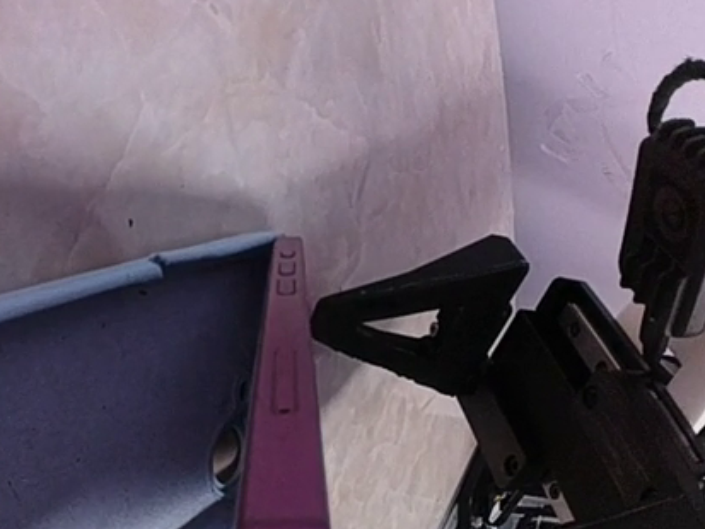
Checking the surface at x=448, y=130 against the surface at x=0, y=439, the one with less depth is the surface at x=0, y=439.
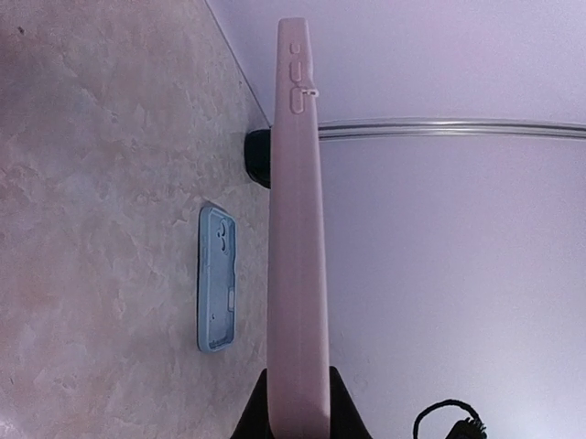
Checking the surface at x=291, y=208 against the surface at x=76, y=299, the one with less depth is the surface at x=291, y=208.
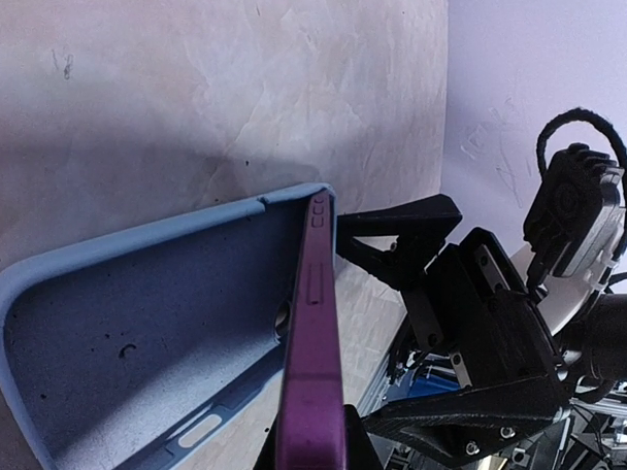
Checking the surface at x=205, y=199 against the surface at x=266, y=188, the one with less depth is the surface at x=205, y=199.
